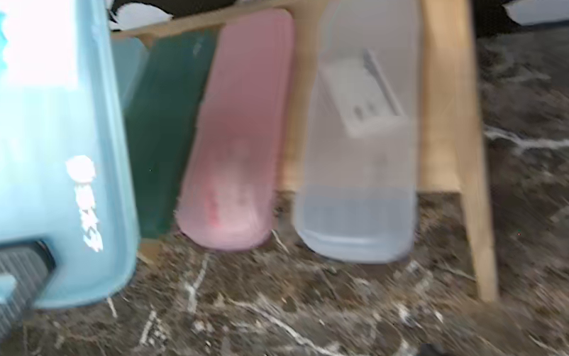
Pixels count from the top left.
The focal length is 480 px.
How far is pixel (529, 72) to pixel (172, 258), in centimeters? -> 47 centimeters
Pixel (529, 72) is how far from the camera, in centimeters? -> 60 centimeters
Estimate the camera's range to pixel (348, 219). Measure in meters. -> 0.33 meters
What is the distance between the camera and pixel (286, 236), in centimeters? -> 60 centimeters
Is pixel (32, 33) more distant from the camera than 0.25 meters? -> No
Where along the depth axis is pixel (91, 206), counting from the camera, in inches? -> 7 inches
